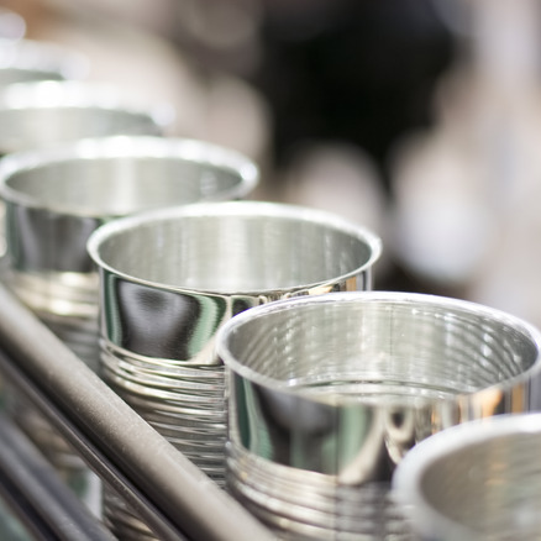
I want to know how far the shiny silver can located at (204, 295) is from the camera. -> 42.7 centimetres
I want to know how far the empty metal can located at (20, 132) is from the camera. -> 62.2 centimetres
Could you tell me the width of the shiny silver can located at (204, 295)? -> 6.8 centimetres
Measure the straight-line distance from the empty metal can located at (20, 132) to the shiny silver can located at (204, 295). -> 20.9 centimetres
